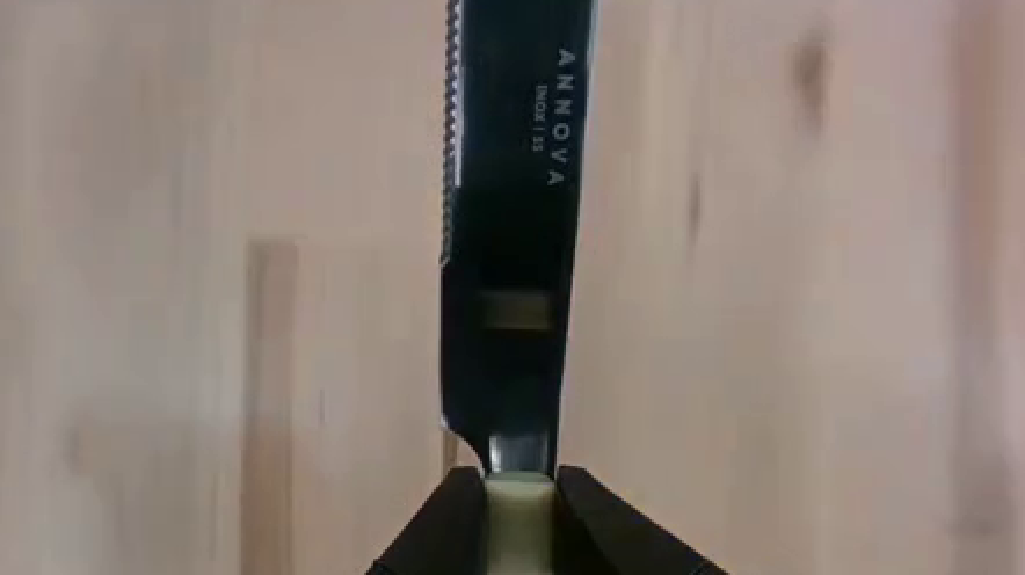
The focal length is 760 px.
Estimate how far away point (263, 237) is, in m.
0.166
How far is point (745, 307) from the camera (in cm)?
17.6
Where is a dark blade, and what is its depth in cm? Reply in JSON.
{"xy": [518, 5], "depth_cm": 8.1}
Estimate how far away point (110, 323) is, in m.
0.163
